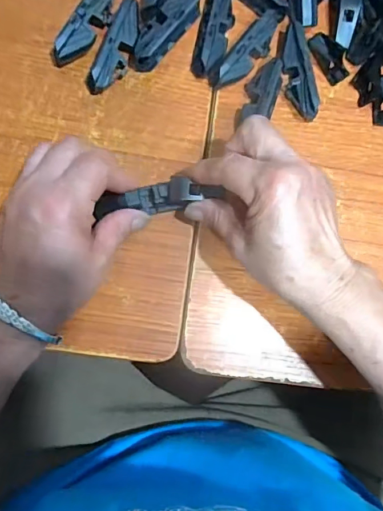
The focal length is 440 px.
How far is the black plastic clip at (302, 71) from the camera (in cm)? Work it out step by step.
Opposite edges: (290, 21), (311, 121)
Actual size ≈ 8.0 cm
Apparent size = √((311 - 290)² + (121 - 21)²) = 102 px
Distance = focal length × actual size / apparent size = 440 × 8.0 / 102 = 34.5 cm
